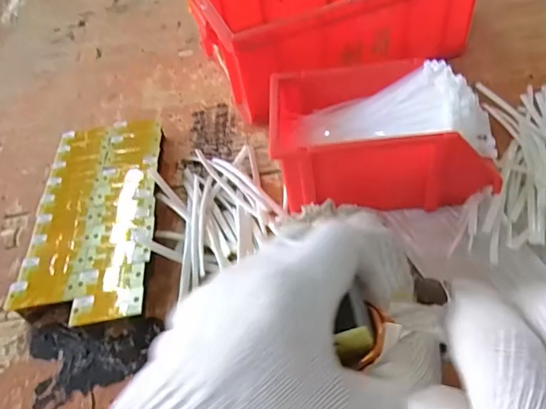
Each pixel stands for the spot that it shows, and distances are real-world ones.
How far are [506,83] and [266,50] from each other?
37.5 cm

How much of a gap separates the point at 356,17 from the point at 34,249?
0.51 meters

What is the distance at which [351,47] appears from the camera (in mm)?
675

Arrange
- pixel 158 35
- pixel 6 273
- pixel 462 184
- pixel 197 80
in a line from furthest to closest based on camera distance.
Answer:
pixel 158 35 → pixel 197 80 → pixel 6 273 → pixel 462 184

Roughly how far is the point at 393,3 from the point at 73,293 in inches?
22.35

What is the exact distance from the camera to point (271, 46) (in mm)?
621

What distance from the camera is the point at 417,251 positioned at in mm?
498

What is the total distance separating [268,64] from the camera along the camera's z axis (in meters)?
0.64

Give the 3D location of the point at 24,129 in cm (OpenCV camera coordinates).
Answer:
(-40.5, -12.4, 77.1)

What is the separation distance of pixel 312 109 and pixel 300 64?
11.1 centimetres

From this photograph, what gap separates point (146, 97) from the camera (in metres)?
0.80

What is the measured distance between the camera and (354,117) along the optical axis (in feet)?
1.83

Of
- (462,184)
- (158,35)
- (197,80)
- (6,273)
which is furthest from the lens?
(158,35)

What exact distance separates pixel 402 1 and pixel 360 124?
0.24 metres

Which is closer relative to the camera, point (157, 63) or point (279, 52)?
point (279, 52)

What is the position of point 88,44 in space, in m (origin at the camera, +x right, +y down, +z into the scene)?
(-0.374, -0.324, 0.951)

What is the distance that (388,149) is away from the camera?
0.46 metres

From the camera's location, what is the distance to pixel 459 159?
472mm

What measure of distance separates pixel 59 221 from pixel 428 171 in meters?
0.43

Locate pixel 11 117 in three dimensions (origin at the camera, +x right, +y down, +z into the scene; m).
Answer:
(-0.438, -0.146, 0.792)

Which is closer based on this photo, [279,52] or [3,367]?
[3,367]

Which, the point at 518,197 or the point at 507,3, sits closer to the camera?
the point at 518,197

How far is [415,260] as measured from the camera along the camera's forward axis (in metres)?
0.49
